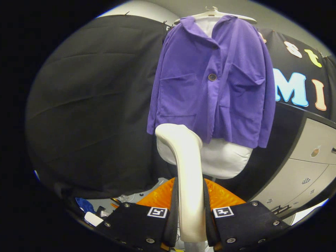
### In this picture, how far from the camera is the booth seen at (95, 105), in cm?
Maybe 67.8cm.

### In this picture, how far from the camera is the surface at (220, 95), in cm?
Maybe 23.2cm.

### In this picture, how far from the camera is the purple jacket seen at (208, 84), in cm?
Maybe 24.9cm.

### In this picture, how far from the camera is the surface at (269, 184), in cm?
Maybe 22.4cm.

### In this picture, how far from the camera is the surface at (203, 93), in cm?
Maybe 26.1cm.

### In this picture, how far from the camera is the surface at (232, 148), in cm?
Maybe 26.4cm.

